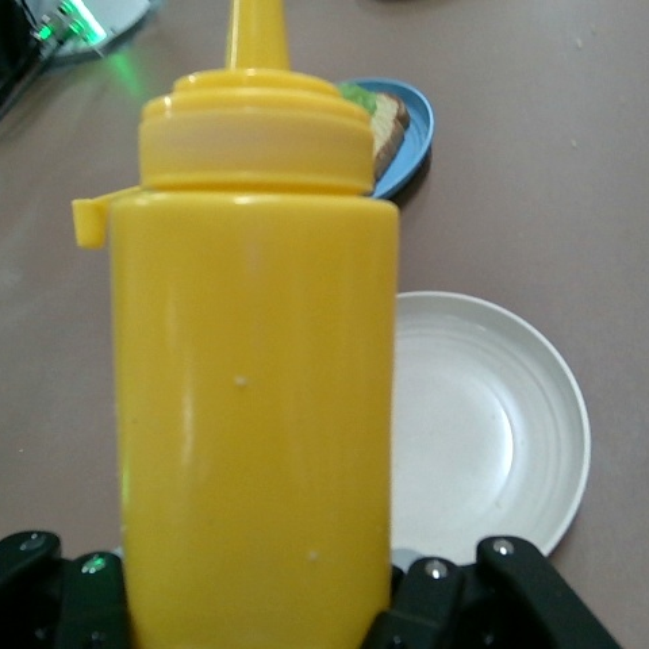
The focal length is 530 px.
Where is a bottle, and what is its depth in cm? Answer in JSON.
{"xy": [254, 394], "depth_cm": 6.9}
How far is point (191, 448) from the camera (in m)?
0.07
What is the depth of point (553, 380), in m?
0.30
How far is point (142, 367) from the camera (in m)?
0.07
